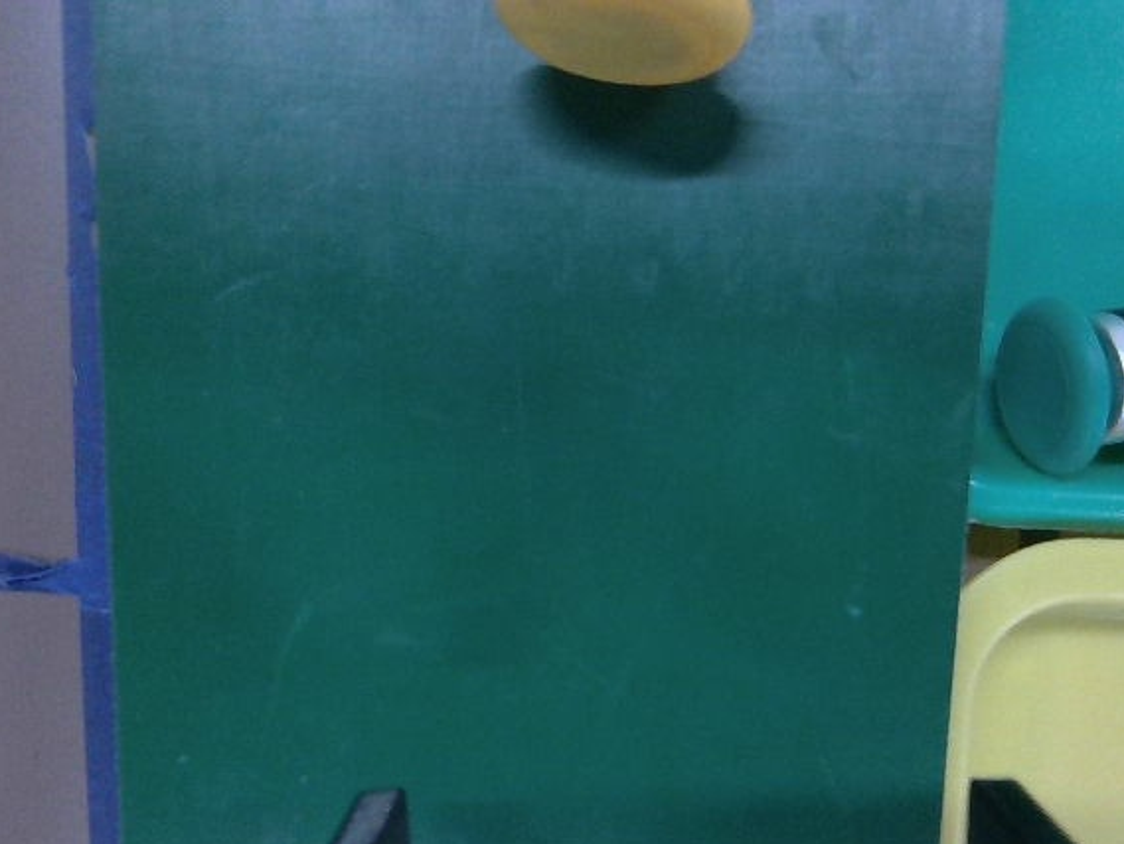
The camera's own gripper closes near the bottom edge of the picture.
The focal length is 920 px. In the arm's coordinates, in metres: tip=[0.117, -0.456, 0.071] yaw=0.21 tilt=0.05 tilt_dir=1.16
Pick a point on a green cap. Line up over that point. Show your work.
Green cap: at (1053, 386)
Going straight down, the gripper lands at: (678, 791)
Gap right in the picture ≈ 0.085 m
Gap up in the picture ≈ 0.072 m
Picture right, in the arm's axes = (cos(yaw), sin(yaw)) = (cos(0.21), sin(0.21)) = (0.978, 0.208)
Picture up, in the arm's axes = (-sin(yaw), cos(yaw)) = (-0.208, 0.978)
Move = gap right × picture right + gap up × picture up = 0.085 × (0.978, 0.208) + 0.072 × (-0.208, 0.978) = (0.068, 0.088) m
Goal = tip + move = (0.117, -0.456) + (0.068, 0.088) = (0.185, -0.368) m
Distance to move = √(0.068² + 0.088²) = 0.111 m
Already lined up (within 0.02 m)? 0.111 ≥ 0.02, so no
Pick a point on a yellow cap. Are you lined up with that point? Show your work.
Yellow cap: at (621, 38)
Going straight down, the gripper lands at: (678, 791)
Gap right in the picture ≈ -0.009 m
Gap up in the picture ≈ 0.122 m
Picture right, in the arm's axes = (cos(yaw), sin(yaw)) = (cos(0.21), sin(0.21)) = (0.978, 0.208)
Picture up, in the arm's axes = (-sin(yaw), cos(yaw)) = (-0.208, 0.978)
Move = gap right × picture right + gap up × picture up = -0.009 × (0.978, 0.208) + 0.122 × (-0.208, 0.978) = (-0.034, 0.117) m
Goal = tip + move = (0.117, -0.456) + (-0.034, 0.117) = (0.083, -0.339) m
Distance to move = √((-0.034)² + 0.117²) = 0.122 m
Lined up (within 0.02 m)? 0.122 ≥ 0.02, so no
